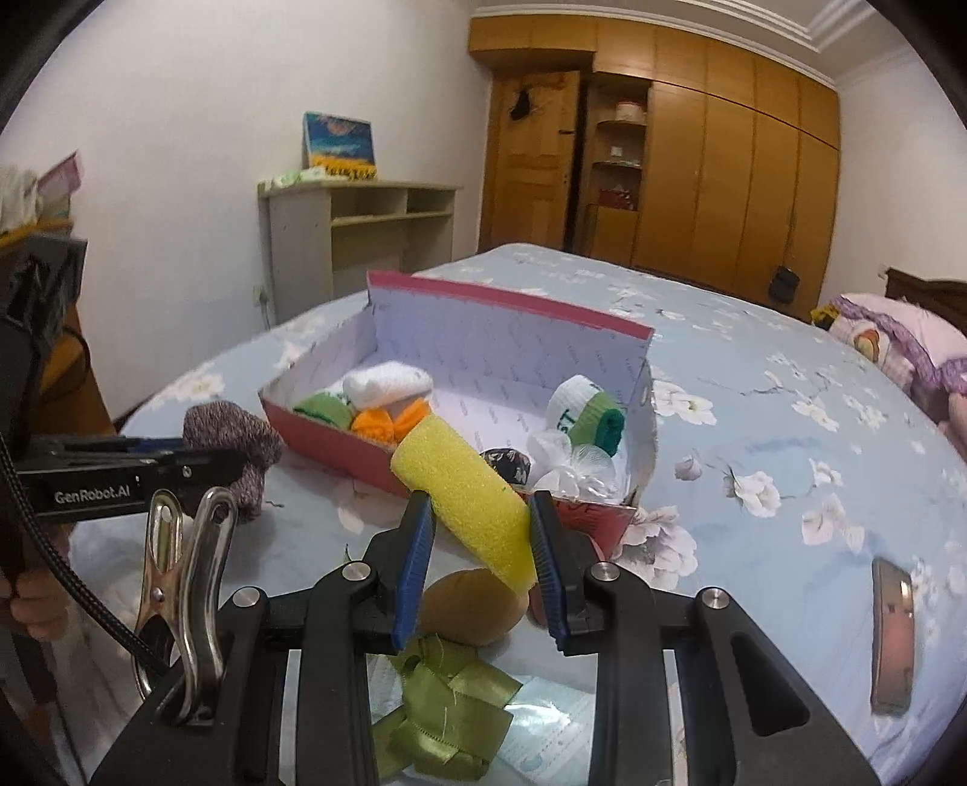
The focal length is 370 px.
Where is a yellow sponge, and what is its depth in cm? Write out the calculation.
Location: (466, 493)
Opposite edges: (445, 526), (498, 473)
Size in the image = √((498 − 445)² + (526 − 473)²) = 75 px
Real size ≈ 2.5 cm
Distance = focal length × real size / size in the image = 370 × 2.5 / 75 = 12.3 cm
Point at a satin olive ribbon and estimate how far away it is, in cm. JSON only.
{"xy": [451, 714], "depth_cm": 10.6}
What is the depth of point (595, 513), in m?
0.187
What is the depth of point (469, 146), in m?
2.590
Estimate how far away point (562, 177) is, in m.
2.617
